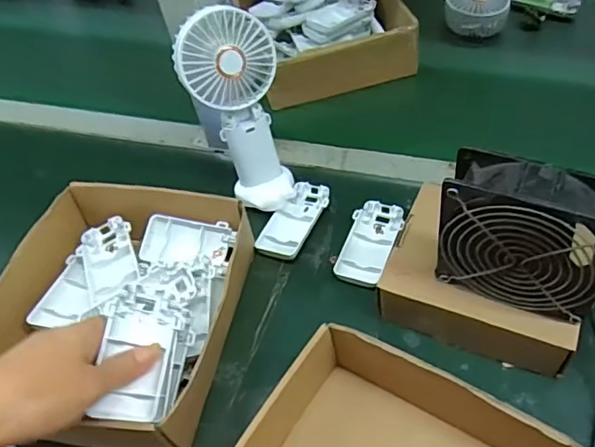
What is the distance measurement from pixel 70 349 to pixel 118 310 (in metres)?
0.054

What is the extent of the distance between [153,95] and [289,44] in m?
0.300

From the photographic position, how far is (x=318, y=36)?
2.269 feet

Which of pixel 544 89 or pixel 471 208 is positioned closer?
pixel 471 208

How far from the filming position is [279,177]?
0.570 m

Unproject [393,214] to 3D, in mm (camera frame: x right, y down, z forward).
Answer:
(100, -9, 536)

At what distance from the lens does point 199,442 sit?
42.8cm

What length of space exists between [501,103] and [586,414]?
526mm

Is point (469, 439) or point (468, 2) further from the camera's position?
point (468, 2)

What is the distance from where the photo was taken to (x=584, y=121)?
28.21 inches

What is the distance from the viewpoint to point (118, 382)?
38.1 cm

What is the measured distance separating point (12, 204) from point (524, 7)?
2.347ft

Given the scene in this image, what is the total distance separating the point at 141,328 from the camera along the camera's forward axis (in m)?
0.406

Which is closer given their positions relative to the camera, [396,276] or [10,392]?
[10,392]

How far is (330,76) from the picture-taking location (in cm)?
67.6

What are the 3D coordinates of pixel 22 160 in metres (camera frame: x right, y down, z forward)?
(-0.312, -0.072, 0.659)

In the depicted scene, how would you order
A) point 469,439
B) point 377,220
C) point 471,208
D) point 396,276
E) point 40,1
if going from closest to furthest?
point 471,208
point 469,439
point 396,276
point 377,220
point 40,1

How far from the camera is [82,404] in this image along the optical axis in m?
0.339

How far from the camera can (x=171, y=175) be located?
0.632 meters

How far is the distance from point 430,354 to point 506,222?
0.512 ft

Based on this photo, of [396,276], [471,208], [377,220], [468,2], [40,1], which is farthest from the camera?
[40,1]

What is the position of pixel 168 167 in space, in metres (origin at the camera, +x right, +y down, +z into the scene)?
(-0.145, -0.064, 0.639)

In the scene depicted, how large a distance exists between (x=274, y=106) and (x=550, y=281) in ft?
1.398
